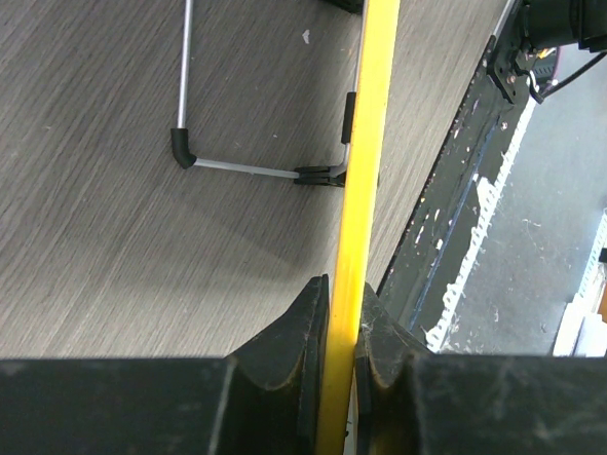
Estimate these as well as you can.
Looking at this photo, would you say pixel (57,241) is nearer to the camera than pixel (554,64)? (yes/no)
yes

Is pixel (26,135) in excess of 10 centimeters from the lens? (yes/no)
yes

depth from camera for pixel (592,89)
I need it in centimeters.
67.8 centimeters

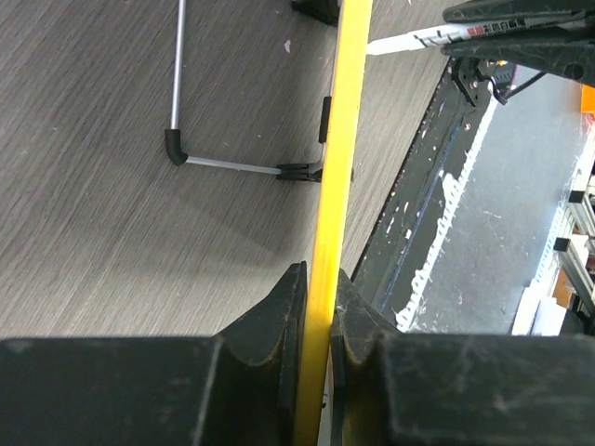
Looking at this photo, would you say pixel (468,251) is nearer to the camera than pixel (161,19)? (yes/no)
no

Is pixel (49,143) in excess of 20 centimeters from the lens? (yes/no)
yes

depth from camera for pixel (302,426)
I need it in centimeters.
9.1 centimeters

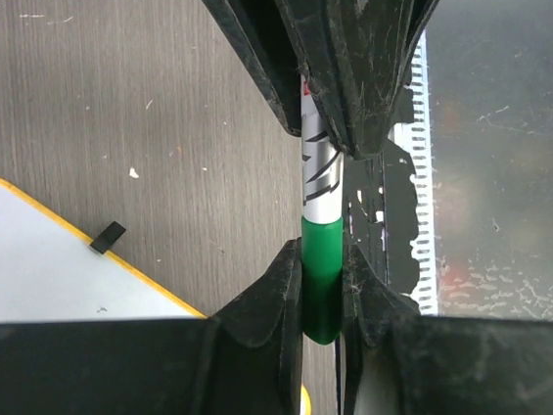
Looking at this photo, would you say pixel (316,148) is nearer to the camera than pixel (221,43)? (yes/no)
yes

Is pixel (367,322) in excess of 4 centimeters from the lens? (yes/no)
yes

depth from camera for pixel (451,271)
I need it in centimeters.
49.2 centimeters

